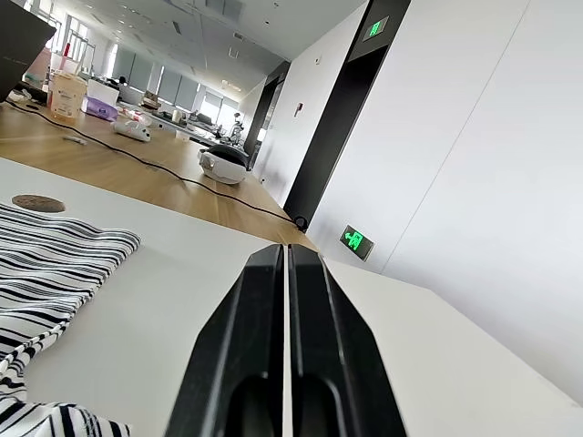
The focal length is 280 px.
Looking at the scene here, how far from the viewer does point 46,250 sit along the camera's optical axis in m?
0.244

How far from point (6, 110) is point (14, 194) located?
0.526m

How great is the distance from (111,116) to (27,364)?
119.0 cm

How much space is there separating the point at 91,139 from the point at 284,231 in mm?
556

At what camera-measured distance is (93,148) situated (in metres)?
0.638

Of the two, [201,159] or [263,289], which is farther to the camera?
[201,159]

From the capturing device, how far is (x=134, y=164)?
0.661 meters

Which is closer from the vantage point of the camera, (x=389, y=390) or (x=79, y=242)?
(x=389, y=390)

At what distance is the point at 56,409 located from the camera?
12.0cm

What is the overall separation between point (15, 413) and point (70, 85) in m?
0.987

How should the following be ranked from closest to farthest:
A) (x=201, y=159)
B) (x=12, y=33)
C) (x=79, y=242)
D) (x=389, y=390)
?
1. (x=389, y=390)
2. (x=79, y=242)
3. (x=12, y=33)
4. (x=201, y=159)

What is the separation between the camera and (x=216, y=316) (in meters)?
0.066

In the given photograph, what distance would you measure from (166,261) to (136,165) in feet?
1.518

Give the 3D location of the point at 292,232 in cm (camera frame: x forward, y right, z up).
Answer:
(66.3, 0.7, 0.6)

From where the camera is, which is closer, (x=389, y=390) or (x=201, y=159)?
(x=389, y=390)

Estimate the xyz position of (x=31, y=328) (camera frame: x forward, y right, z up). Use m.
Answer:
(0.165, -0.156, -0.056)

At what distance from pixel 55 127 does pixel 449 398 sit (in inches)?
37.00

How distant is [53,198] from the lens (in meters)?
0.340

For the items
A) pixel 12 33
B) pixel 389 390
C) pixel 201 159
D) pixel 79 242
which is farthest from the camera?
pixel 201 159

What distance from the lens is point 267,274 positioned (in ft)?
0.244

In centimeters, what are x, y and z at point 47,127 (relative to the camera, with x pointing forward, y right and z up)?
(64.3, -56.7, 25.1)

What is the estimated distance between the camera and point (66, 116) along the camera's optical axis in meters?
0.810

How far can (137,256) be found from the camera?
0.296m
